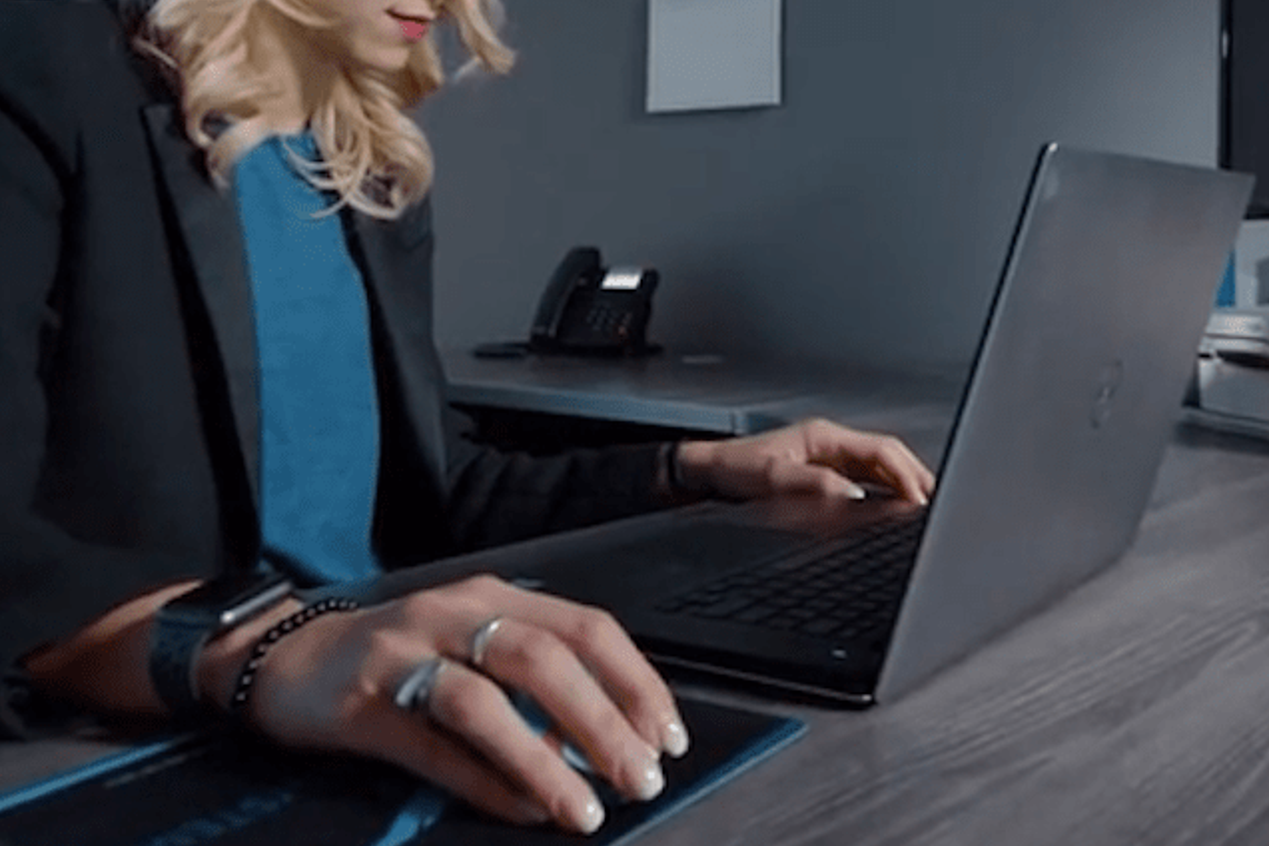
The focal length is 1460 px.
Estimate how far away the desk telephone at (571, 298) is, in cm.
216.8
